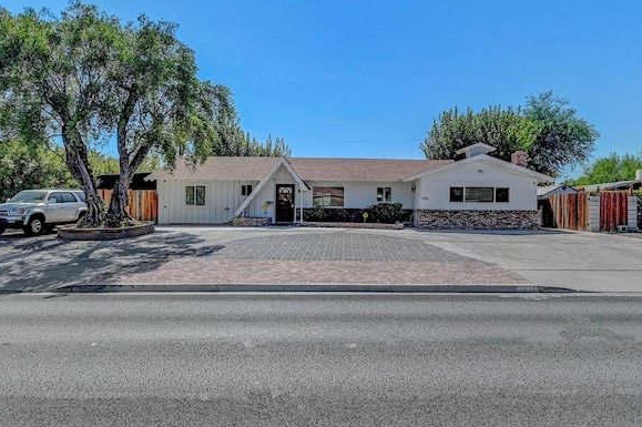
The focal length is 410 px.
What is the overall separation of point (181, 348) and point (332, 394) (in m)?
2.15

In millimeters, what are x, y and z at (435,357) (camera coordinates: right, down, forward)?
(1315, 1659, 4678)

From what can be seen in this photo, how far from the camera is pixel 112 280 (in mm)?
8750

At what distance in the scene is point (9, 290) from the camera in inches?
326

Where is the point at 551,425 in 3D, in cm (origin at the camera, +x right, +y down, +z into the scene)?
(184, 169, 323)

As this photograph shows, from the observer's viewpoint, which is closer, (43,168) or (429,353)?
(429,353)

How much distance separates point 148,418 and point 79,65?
52.0 ft

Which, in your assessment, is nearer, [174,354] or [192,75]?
[174,354]

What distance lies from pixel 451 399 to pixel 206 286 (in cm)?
581

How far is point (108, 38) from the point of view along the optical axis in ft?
48.5

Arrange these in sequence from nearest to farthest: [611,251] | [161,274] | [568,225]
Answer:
1. [161,274]
2. [611,251]
3. [568,225]

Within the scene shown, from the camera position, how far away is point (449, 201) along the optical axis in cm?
2371

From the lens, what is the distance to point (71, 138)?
14.6 m

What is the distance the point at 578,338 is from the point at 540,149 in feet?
135

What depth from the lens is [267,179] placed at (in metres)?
23.7

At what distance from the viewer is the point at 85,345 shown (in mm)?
5048

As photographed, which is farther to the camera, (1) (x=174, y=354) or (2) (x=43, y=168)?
(2) (x=43, y=168)

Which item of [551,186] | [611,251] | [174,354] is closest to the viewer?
[174,354]

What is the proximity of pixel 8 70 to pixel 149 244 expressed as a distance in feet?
23.4

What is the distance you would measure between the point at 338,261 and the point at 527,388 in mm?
7455

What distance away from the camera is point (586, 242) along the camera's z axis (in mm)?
16114

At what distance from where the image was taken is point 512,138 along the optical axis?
35322 millimetres

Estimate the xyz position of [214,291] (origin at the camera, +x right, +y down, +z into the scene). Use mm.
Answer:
(-2144, 1565, 8226)
